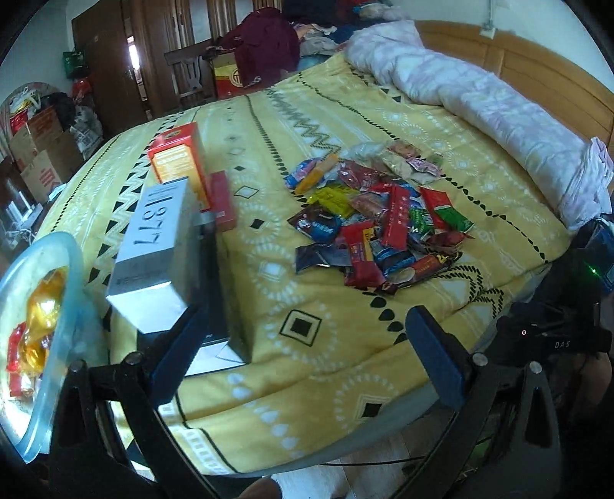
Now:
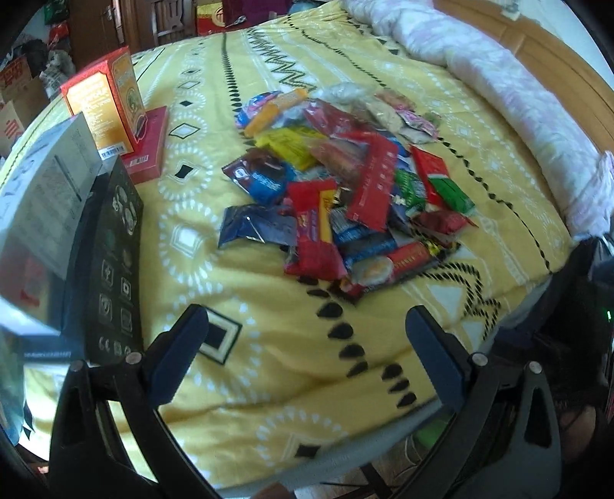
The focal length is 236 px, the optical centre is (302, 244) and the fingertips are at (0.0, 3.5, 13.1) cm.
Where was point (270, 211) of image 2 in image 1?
[331, 246]
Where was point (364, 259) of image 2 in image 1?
[395, 270]
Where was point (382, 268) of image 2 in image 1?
[408, 274]
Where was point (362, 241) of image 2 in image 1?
[393, 258]
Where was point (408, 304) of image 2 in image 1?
[426, 294]
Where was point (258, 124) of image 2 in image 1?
[306, 186]
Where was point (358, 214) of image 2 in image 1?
[388, 242]
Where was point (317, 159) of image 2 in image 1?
[355, 209]
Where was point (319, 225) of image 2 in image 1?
[365, 251]
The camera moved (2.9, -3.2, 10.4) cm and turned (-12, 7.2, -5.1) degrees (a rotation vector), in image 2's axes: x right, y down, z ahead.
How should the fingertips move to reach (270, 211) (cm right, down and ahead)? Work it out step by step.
In image 1: (331, 246)
Lens distortion: small
With the camera's turn undone = (331, 246) rotated by (12, -7.2, 5.1) degrees = (303, 197)
Parallax in x = 303 - 270 = 33 px
Pixels from centre = 303 - 302 = 1 px
Depth = (focal length * move right - pixels from centre * move ahead) / parallax = (236 * 2.9 - 1 * 10.4) / 33 = (684.4 - 10.4) / 33 = 674 / 33 = 20.4 cm
Right of the camera = (x - centre x) * depth / focal length = (270 - 302) * 20.4 / 236 = -2.8 cm
Down from the camera = (y - centre y) * depth / focal length = (211 - 244) * 20.4 / 236 = -2.9 cm
From the fingertips = (right, down, depth) - fingertips = (-2.8, -2.9, 20.4) - (0.0, 3.5, 13.1) = (-2.8, -6.4, 7.3) cm
Between the fingers? no
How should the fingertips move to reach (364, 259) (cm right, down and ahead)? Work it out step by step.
In image 1: (395, 270)
Lens distortion: small
With the camera's turn undone = (395, 270) rotated by (12, -7.2, 5.1) degrees = (361, 227)
Parallax in y = 227 - 259 = -32 px
Pixels from centre = 227 - 244 = -17 px
Depth = (focal length * move down - pixels from centre * move ahead) / parallax = (236 * (-3.2) - (-17) * 10.4) / (-32) = (-755.2 - (-176.8)) / (-32) = -578.4 / (-32) = 18.1 cm
Right of the camera ~ 4.9 cm
Down from the camera ~ 1.2 cm
From the fingertips = (right, down, depth) - fingertips = (4.9, 1.2, 18.1) - (0.0, 3.5, 13.1) = (4.9, -2.3, 5.0) cm
Between the fingers? no
